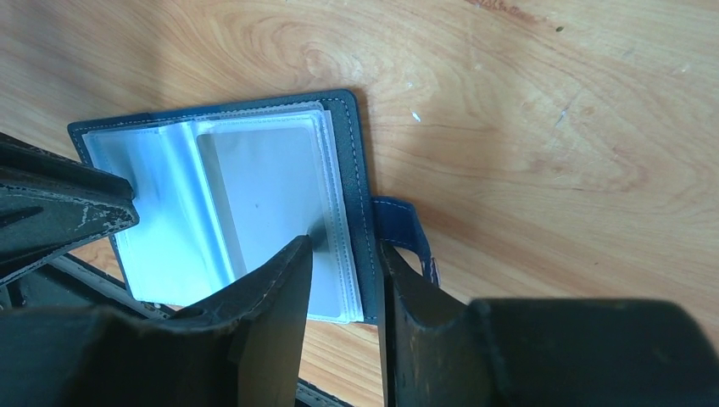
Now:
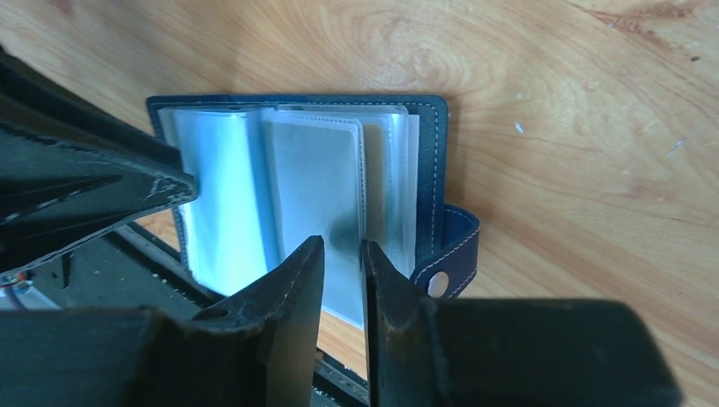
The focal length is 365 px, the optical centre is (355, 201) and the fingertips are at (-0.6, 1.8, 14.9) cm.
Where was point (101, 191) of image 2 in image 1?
[21, 225]
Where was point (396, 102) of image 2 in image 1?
[306, 100]
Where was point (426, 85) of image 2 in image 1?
[322, 85]
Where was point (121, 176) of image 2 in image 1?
[42, 208]
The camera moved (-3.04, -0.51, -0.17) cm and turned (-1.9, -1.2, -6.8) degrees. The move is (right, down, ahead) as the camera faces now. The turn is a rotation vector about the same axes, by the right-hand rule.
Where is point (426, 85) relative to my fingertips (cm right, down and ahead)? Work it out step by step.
Match in image 1: (322, 85)
Lens distortion: small
Corrected for the turn = (322, 85) rotated by (1.9, 1.2, 6.8) degrees = (344, 69)
Disparity in x = 344 - 426 = -82 px
Pixels from centre = 344 - 355 = -11 px
Depth = (focal length * move right - pixels from centre * move ahead) / disparity = (365 * (-3.04) - (-11) * (-0.17)) / (-82) = (-1109.6 - 1.87) / (-82) = -1111.47 / (-82) = 13.6 cm
Right of the camera = (x - centre x) * depth / focal length = (426 - 355) * 13.6 / 365 = 2.6 cm
Down from the camera = (y - centre y) * depth / focal length = (85 - 201) * 13.6 / 365 = -4.3 cm
From the fingertips = (right, down, depth) - fingertips = (2.6, -4.3, 13.6) - (-0.6, 1.8, 14.9) = (3.2, -6.1, -1.3) cm
Would closing now pinch that exact spot? no
